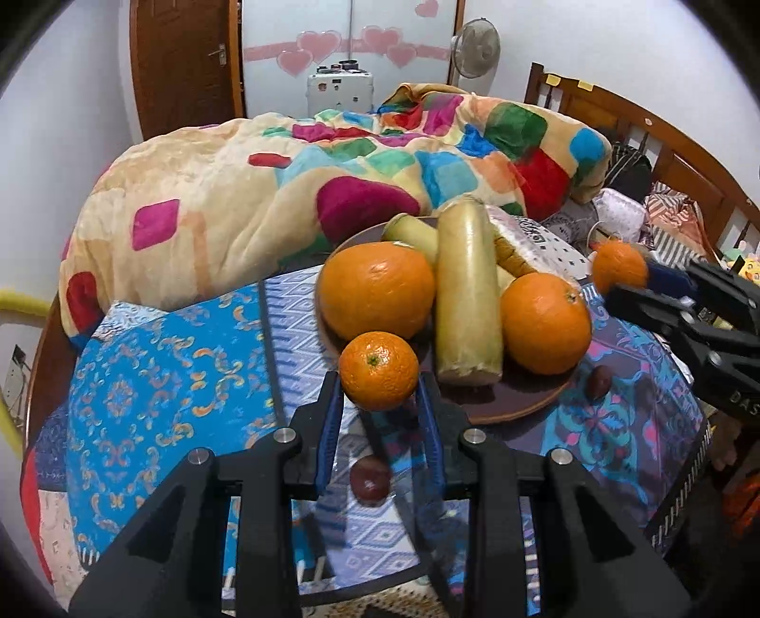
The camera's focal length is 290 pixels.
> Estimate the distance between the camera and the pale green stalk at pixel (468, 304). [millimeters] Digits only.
142
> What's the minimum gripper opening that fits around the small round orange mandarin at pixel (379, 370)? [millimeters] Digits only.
32
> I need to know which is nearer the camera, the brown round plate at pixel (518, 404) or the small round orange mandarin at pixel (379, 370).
small round orange mandarin
